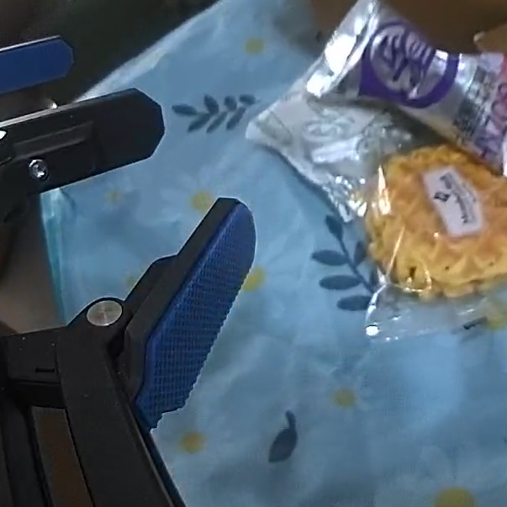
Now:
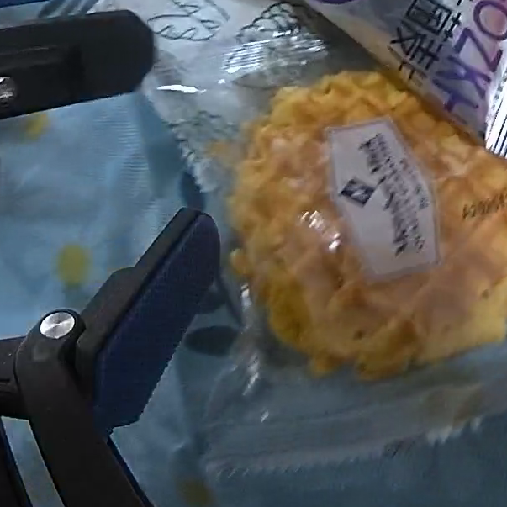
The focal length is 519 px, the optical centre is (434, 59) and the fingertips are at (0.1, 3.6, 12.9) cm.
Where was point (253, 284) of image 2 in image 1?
[387, 256]
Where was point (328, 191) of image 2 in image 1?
[426, 199]
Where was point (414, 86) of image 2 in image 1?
[464, 148]
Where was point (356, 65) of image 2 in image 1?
[431, 142]
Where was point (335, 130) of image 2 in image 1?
[424, 173]
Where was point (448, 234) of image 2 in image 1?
[488, 217]
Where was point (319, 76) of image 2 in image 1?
[411, 150]
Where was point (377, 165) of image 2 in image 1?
[449, 185]
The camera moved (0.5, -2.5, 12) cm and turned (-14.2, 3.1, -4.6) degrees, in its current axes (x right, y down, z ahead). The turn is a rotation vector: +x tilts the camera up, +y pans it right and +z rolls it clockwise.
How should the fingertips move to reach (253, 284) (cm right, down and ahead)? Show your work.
In image 1: (387, 256)
Lens distortion: significant, but it mostly cancels in the depth
Without the rotation = (387, 256) rotated by (14.2, -3.1, 4.6) degrees = (352, 115)
Disparity in y = 115 − 284 = -169 px
Pixels from centre = 115 − 59 = 56 px
Depth = (focal length × move down − pixels from centre × move ahead) / disparity = (519 × (-2.5) − 56 × 12) / (-169) = (-1297.5 − 672) / (-169) = -1969.5 / (-169) = 11.7 cm
Right of the camera ≈ -4.6 cm
Down from the camera ≈ 5.7 cm
Offset = (right, down, depth) − fingertips = (-4.6, 5.7, 11.7) − (0.1, 3.6, 12.9) = (-4.7, 2.1, -1.2) cm
Is that point where the fingertips would close? maybe
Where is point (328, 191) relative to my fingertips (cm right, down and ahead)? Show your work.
In image 1: (426, 199)
Lens distortion: small
Without the rotation = (426, 199) rotated by (14.2, -3.1, 4.6) degrees = (393, 65)
Disparity in y = 65 − 191 = -126 px
Pixels from centre = 65 − 59 = 6 px
Depth = (focal length × move down − pixels from centre × move ahead) / disparity = (519 × (-2.5) − 6 × 12) / (-126) = (-1297.5 − 72) / (-126) = -1369.5 / (-126) = 10.9 cm
Right of the camera = (x − centre x) × depth / focal length = (328 − 434) × 10.9 / 519 = -2.2 cm
Down from the camera = (y − centre y) × depth / focal length = (191 − 59) × 10.9 / 519 = 2.8 cm
Offset = (right, down, depth) − fingertips = (-2.2, 2.8, 10.9) − (0.1, 3.6, 12.9) = (-2.3, -0.8, -2.0) cm
Is that point where the fingertips would close? maybe
